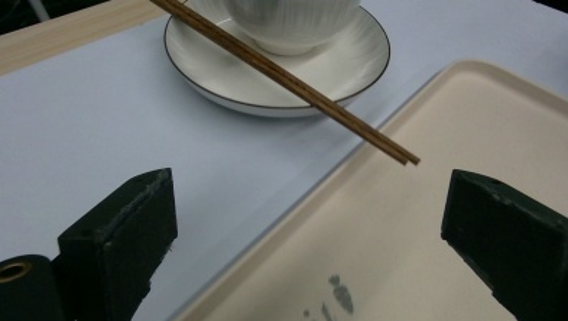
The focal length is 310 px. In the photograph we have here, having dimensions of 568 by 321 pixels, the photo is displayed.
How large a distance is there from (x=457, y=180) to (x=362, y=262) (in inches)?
4.09

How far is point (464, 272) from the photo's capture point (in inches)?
7.04

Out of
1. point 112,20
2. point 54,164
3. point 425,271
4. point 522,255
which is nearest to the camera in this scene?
point 522,255

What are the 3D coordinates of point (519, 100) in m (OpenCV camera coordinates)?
(0.208, -0.053, 0.276)

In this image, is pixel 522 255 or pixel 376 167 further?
pixel 376 167

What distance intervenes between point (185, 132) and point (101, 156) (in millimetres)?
58

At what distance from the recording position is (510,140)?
0.25m

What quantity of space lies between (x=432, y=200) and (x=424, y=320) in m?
0.08

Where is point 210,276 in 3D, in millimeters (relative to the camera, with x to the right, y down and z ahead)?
(-40, 63, 170)

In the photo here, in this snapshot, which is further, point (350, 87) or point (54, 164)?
point (350, 87)

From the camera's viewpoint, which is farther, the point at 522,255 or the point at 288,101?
the point at 288,101

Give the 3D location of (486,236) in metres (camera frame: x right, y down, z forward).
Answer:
(0.051, 0.019, 0.079)

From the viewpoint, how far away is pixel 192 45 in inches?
10.45

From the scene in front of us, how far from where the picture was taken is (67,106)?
0.23m

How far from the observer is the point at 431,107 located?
0.26 m

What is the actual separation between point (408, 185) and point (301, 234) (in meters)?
0.08

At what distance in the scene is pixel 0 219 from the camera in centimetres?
18.0

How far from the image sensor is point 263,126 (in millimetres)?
238

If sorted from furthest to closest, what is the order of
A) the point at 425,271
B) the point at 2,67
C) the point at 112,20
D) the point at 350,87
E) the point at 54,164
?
the point at 112,20 → the point at 2,67 → the point at 350,87 → the point at 54,164 → the point at 425,271

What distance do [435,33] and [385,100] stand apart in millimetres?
135

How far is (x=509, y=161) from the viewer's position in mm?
233

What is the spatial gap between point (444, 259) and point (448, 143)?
0.314ft

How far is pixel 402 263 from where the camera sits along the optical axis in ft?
0.59
